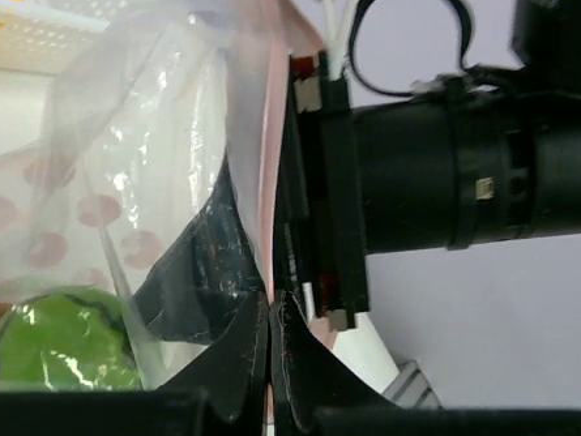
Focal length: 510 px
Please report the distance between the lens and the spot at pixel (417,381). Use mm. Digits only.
707
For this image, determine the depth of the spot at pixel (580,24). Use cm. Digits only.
13.9
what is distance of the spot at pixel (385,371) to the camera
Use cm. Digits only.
66.8
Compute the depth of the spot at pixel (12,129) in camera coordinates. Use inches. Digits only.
16.3
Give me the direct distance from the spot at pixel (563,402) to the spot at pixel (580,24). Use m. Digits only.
0.621
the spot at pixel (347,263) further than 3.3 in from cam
Yes
